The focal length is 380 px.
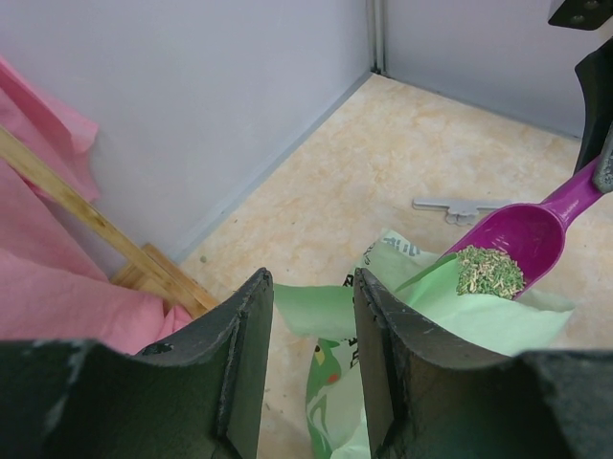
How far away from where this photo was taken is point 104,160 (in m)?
0.495

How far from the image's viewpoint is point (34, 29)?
378mm

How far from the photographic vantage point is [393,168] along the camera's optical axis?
0.663 meters

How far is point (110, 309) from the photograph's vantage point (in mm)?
457

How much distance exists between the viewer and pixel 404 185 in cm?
64.0

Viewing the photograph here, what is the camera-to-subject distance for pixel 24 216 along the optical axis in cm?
38.6

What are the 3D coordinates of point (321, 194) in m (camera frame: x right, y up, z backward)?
(0.018, 0.063, -0.662)

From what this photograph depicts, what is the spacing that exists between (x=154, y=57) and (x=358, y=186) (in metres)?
0.367

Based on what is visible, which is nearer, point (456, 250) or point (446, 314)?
point (446, 314)

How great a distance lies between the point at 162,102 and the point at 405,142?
16.49 inches

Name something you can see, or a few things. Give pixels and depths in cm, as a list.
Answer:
- small grey clip (460, 205): 59.0 cm

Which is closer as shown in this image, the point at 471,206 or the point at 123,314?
the point at 123,314

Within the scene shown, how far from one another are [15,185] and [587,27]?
1.788ft

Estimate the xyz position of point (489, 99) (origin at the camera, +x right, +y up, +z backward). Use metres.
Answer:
(0.346, 0.253, -0.720)

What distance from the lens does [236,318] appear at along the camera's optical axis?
3.68 inches

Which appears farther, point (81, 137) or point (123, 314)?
point (123, 314)

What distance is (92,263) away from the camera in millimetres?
499

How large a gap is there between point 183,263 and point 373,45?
1.963ft
